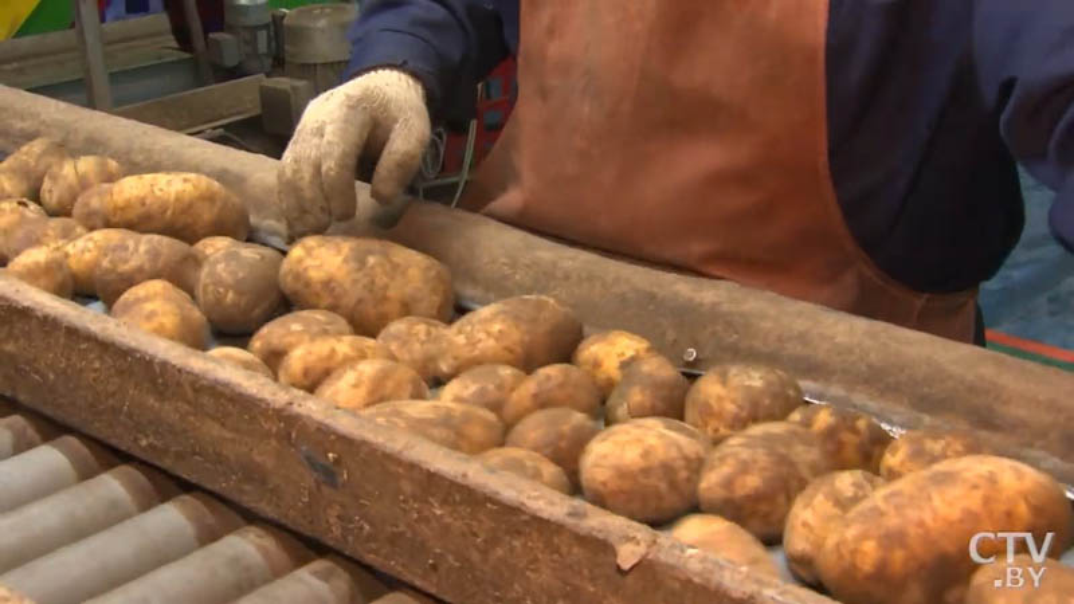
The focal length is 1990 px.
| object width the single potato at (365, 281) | 0.07 m |
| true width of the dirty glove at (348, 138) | 0.10 m |
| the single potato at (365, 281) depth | 1.49 m |
